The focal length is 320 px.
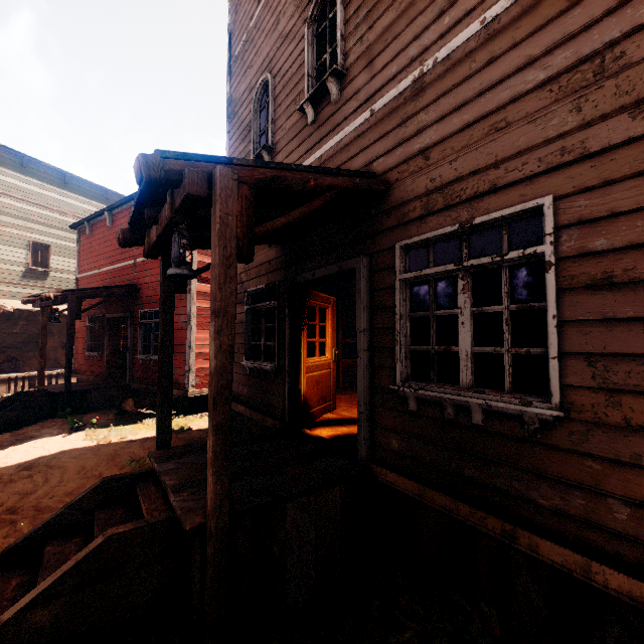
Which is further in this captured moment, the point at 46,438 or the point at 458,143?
the point at 46,438

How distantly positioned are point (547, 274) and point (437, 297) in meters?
10.3

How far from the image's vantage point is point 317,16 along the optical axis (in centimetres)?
484

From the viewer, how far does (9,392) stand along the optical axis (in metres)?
13.2

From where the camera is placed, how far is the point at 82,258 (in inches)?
520

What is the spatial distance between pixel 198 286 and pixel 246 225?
713 centimetres

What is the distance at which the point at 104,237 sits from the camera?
1212 centimetres

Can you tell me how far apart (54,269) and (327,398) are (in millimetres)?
17667

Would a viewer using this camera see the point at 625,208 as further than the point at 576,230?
No

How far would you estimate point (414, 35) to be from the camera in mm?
3279

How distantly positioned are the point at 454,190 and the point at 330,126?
2.41 metres

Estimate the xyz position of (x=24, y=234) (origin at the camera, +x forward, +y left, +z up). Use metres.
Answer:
(15.27, 14.10, 4.13)

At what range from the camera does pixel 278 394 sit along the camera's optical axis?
538cm

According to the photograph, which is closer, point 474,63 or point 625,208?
point 625,208

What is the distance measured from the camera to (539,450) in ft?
7.47

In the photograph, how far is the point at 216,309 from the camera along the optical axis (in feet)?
7.73

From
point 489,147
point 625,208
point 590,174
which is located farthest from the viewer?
point 489,147

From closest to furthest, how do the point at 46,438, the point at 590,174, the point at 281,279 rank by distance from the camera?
1. the point at 590,174
2. the point at 281,279
3. the point at 46,438

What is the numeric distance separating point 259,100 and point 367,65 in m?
3.51

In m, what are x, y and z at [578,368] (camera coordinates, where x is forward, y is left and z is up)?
(2.11, -1.67, -0.31)

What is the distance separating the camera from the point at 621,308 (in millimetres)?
1939

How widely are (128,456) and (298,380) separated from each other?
3.57 metres

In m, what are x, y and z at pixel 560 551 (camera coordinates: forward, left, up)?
(2.07, -1.53, -1.48)
